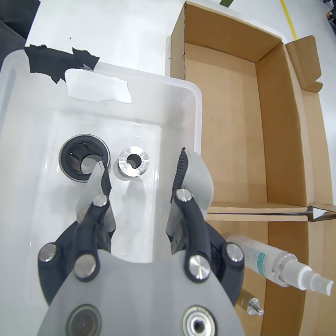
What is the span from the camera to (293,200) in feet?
0.878

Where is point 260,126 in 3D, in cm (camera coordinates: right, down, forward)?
(18.8, -8.4, 32.5)

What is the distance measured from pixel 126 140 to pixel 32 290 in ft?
0.797

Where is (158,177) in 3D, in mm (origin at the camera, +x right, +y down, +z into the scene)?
(-17, 16, 243)

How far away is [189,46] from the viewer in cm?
29.1

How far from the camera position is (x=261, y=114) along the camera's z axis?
1.084 feet

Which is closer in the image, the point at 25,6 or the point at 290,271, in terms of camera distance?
the point at 290,271

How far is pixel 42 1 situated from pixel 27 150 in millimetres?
287

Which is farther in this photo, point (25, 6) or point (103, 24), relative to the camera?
point (25, 6)

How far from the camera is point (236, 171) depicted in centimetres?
29.2

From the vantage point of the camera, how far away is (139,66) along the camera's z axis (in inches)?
10.09

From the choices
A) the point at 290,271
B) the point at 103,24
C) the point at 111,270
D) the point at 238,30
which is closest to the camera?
the point at 111,270

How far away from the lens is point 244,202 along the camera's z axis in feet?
0.952

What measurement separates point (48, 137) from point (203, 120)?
252 millimetres

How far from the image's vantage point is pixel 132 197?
22.8 cm

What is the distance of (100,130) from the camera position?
222mm

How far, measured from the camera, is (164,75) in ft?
0.883

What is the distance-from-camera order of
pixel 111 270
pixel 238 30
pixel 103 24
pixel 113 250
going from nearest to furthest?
pixel 111 270
pixel 113 250
pixel 103 24
pixel 238 30

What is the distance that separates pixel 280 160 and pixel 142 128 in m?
0.256

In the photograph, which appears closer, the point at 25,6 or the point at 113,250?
the point at 113,250

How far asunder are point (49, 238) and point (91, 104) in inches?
7.54

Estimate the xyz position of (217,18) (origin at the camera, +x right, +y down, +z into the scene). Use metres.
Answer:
(0.087, -0.256, 0.245)

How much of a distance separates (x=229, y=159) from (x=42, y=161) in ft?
0.992
